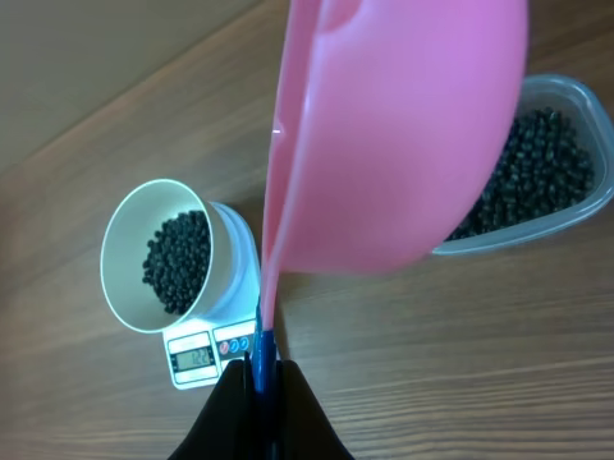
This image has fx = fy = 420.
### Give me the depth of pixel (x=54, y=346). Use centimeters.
The depth of pixel (x=54, y=346) is 64 centimeters.

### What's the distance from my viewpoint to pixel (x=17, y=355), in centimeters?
Relative to the camera, pixel (x=17, y=355) sits at a depth of 67 centimeters.

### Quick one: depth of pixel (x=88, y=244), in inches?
Along the camera's viewing axis, pixel (x=88, y=244) is 25 inches out.

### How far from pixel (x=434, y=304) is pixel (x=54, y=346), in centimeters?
Taking depth into account, pixel (x=54, y=346) and pixel (x=434, y=304) are 59 centimeters apart.

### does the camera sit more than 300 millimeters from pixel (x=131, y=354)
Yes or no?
yes

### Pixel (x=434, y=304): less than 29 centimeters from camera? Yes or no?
no

